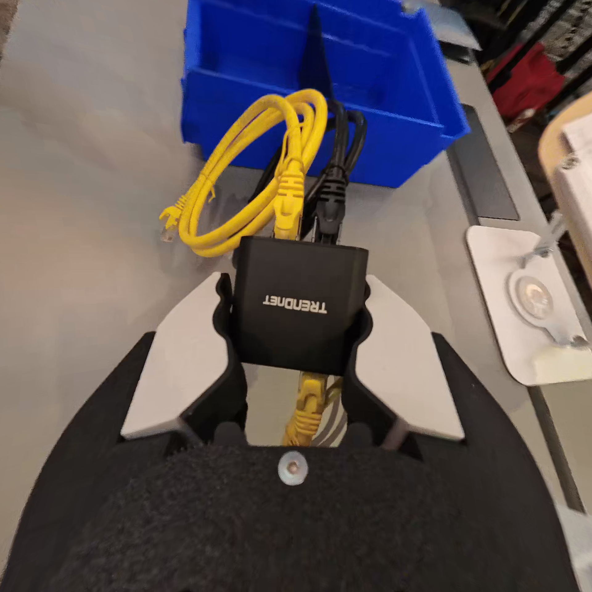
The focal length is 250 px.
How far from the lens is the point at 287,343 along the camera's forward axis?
0.099 m

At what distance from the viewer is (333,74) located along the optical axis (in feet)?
1.238

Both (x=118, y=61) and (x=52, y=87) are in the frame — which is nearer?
(x=52, y=87)

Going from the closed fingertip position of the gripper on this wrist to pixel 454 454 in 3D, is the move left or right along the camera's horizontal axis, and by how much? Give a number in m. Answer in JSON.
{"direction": "right", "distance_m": 0.035}

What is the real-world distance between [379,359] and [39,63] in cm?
44.8

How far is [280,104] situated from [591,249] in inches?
11.52

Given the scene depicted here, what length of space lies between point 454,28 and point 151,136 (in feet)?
2.097

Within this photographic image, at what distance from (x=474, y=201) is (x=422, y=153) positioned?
177 mm

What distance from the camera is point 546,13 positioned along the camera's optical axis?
2.258m

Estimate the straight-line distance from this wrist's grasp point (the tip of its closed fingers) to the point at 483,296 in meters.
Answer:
0.322

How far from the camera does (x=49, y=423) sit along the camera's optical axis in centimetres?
18.4

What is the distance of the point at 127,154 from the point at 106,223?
86mm

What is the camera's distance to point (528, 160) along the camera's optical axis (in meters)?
1.833

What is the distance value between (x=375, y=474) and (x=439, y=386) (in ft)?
0.112

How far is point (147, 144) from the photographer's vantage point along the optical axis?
0.274 m

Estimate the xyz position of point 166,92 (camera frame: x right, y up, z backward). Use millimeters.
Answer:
(-157, 247, -302)

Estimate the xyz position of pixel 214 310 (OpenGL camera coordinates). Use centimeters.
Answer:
(-3.2, -0.6, -9.7)

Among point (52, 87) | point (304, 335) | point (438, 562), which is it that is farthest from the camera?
point (52, 87)

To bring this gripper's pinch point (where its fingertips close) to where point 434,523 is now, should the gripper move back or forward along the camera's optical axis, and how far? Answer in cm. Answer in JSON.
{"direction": "back", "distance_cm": 10.0}

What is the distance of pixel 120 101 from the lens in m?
0.280

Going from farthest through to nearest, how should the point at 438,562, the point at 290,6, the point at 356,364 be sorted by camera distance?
the point at 290,6 > the point at 356,364 > the point at 438,562

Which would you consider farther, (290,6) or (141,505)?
(290,6)

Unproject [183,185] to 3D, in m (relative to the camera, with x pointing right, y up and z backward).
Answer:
(-0.123, 0.121, -0.271)

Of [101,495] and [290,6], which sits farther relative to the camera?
[290,6]

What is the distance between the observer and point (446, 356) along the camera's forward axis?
0.079 meters

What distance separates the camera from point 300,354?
0.323 feet

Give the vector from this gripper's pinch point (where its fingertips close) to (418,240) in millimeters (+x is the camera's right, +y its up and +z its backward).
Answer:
(169, 65, -197)
